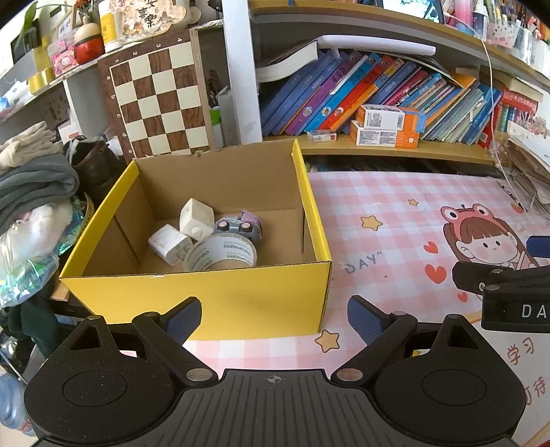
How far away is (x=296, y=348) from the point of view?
0.243m

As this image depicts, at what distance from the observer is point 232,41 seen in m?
0.310

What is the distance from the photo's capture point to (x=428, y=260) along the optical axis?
0.310 metres

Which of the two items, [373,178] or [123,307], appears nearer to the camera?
[123,307]

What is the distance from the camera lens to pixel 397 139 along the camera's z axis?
462mm

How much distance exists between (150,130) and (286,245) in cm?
25.9

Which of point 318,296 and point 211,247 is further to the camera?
point 211,247

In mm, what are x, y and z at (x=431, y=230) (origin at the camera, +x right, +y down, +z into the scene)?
(246, -11, 350)

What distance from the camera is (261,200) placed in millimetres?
384

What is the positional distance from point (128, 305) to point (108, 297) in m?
0.020

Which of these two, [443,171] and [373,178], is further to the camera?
[443,171]

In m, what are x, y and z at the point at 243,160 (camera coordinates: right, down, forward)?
(-0.043, -0.105, 0.335)

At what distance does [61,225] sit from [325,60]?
21.86 inches

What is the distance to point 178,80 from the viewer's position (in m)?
0.274

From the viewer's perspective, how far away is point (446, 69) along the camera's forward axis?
418mm

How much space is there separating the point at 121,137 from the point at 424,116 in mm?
563

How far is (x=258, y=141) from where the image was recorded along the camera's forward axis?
44.0cm
